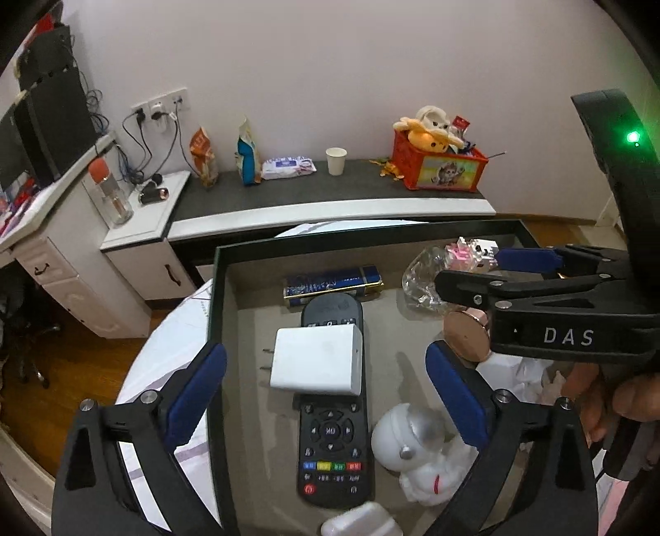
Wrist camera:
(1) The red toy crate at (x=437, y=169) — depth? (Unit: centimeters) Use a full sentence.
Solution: The distance from the camera to the red toy crate at (x=437, y=169) is 78.0cm.
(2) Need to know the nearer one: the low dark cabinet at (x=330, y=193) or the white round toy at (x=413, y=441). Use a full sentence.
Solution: The nearer to the camera, of the low dark cabinet at (x=330, y=193) and the white round toy at (x=413, y=441), is the white round toy.
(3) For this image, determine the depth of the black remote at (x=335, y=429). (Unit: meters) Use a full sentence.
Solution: The black remote at (x=335, y=429) has a depth from the camera of 0.134m.
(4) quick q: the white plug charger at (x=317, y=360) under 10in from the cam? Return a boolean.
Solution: True
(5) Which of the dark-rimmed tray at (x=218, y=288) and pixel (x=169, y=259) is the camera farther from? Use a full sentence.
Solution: In this photo, of the dark-rimmed tray at (x=218, y=288) and pixel (x=169, y=259), the more distant one is pixel (x=169, y=259).
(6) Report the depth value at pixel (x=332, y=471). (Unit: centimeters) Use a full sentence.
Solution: Along the camera's viewing axis, pixel (x=332, y=471) is 11.8cm out.
